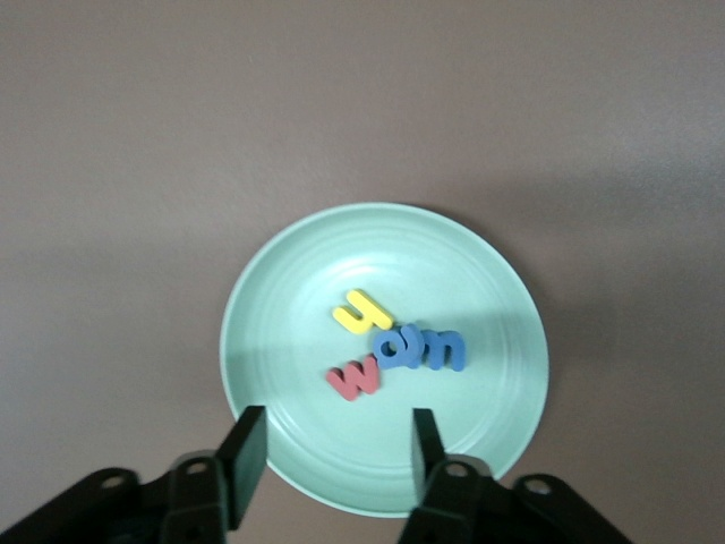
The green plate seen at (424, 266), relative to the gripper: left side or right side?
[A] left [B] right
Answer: B
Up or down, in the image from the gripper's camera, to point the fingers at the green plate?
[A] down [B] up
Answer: B
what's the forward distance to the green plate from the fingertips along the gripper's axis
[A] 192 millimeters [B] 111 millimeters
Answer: B
